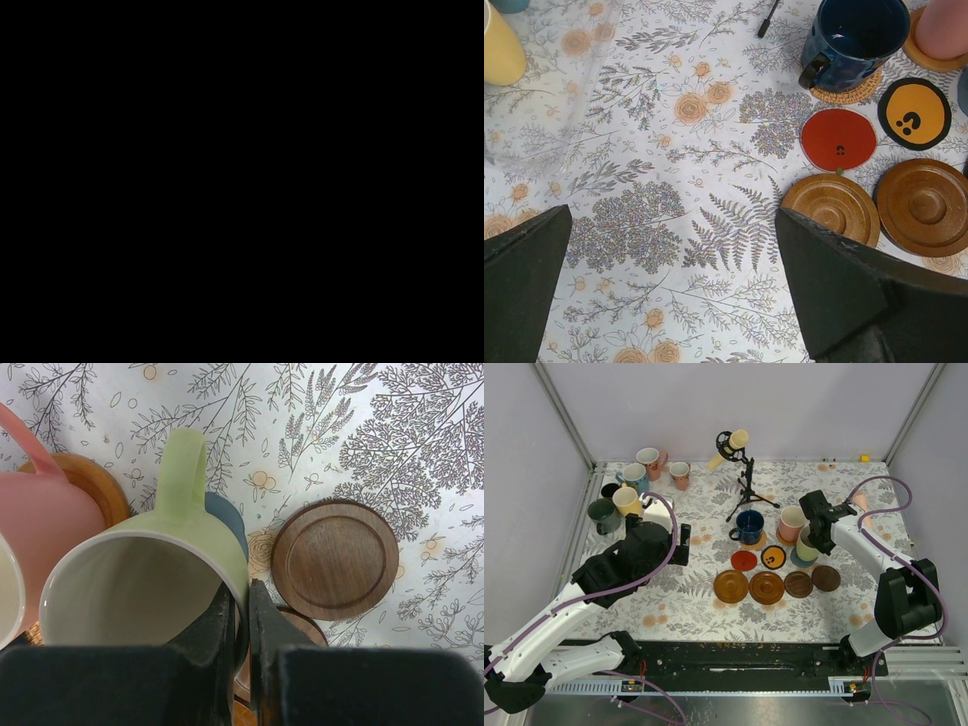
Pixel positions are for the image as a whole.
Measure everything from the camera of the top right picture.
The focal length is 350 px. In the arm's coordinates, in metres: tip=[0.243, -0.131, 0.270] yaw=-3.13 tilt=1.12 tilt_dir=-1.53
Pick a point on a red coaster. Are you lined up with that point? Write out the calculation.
Red coaster: pixel (838, 139)
Spot straight below the gripper: (688, 243)
Offset right in the picture ≈ 0.178 m
Offset up in the picture ≈ 0.121 m
Picture right, in the arm's axes = (cos(yaw), sin(yaw)) = (cos(-3.13), sin(-3.13)) = (-1.000, -0.012)
Picture up, in the arm's axes = (-sin(yaw), cos(yaw)) = (0.012, -1.000)
Move = offset right × picture right + offset up × picture up = 0.178 × (-1.000, -0.012) + 0.121 × (0.012, -1.000) = (-0.177, -0.123) m
New position = tip + move = (0.243, -0.131) + (-0.177, -0.123) = (0.066, -0.254) m
Distance to move = √((-0.177)² + (-0.123)²) = 0.216 m
Lined up (within 0.02 m)? 0.216 ≥ 0.02, so no
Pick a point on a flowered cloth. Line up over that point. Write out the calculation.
Flowered cloth: pixel (640, 134)
Spot straight below the gripper: (688, 243)
Offset right in the picture ≈ -0.059 m
Offset up in the picture ≈ 0.131 m
Picture right, in the arm's axes = (cos(yaw), sin(yaw)) = (cos(-3.13), sin(-3.13)) = (-1.000, -0.012)
Picture up, in the arm's axes = (-sin(yaw), cos(yaw)) = (0.012, -1.000)
Move = offset right × picture right + offset up × picture up = -0.059 × (-1.000, -0.012) + 0.131 × (0.012, -1.000) = (0.061, -0.130) m
New position = tip + move = (0.243, -0.131) + (0.061, -0.130) = (0.304, -0.261) m
Distance to move = √(0.061² + (-0.130)²) = 0.144 m
Lined up before moving (within 0.02 m)? 0.144 ≥ 0.02, so no
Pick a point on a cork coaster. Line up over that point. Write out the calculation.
Cork coaster: pixel (844, 93)
Spot straight below the gripper: (688, 243)
Offset right in the picture ≈ 0.189 m
Offset up in the picture ≈ 0.176 m
Picture right, in the arm's axes = (cos(yaw), sin(yaw)) = (cos(-3.13), sin(-3.13)) = (-1.000, -0.012)
Picture up, in the arm's axes = (-sin(yaw), cos(yaw)) = (0.012, -1.000)
Move = offset right × picture right + offset up × picture up = 0.189 × (-1.000, -0.012) + 0.176 × (0.012, -1.000) = (-0.187, -0.178) m
New position = tip + move = (0.243, -0.131) + (-0.187, -0.178) = (0.056, -0.309) m
Distance to move = √((-0.187)² + (-0.178)²) = 0.258 m
Lined up before moving (within 0.02 m)? 0.258 ≥ 0.02, so no
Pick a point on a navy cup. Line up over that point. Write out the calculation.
Navy cup: pixel (851, 32)
Spot straight below the gripper: (688, 243)
Offset right in the picture ≈ 0.196 m
Offset up in the picture ≈ 0.243 m
Picture right, in the arm's axes = (cos(yaw), sin(yaw)) = (cos(-3.13), sin(-3.13)) = (-1.000, -0.012)
Picture up, in the arm's axes = (-sin(yaw), cos(yaw)) = (0.012, -1.000)
Move = offset right × picture right + offset up × picture up = 0.196 × (-1.000, -0.012) + 0.243 × (0.012, -1.000) = (-0.193, -0.245) m
New position = tip + move = (0.243, -0.131) + (-0.193, -0.245) = (0.050, -0.376) m
Distance to move = √((-0.193)² + (-0.245)²) = 0.312 m
Lined up before moving (within 0.02 m)? 0.312 ≥ 0.02, so no
